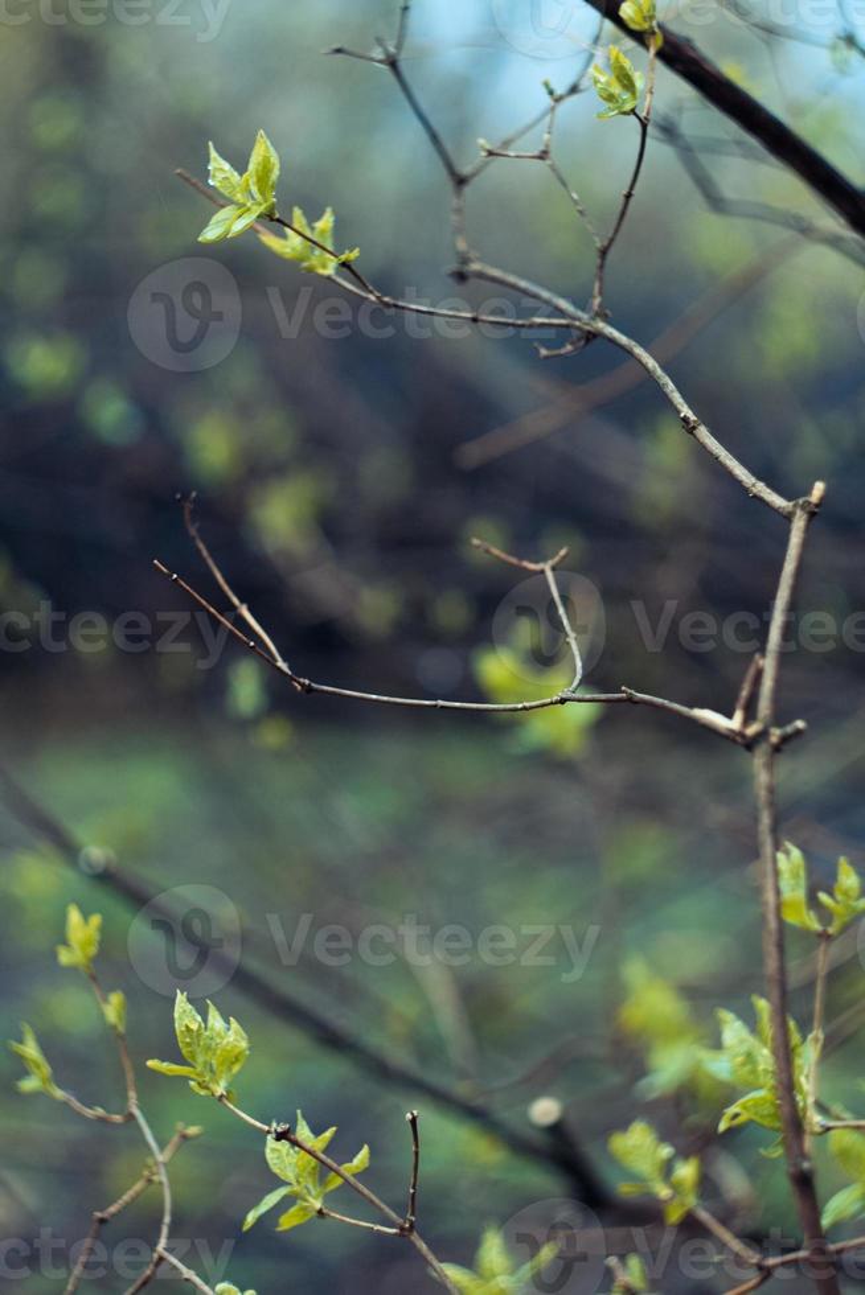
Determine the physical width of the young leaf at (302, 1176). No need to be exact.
2 cm.
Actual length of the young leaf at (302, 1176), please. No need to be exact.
4 cm.
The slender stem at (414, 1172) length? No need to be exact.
3 cm.
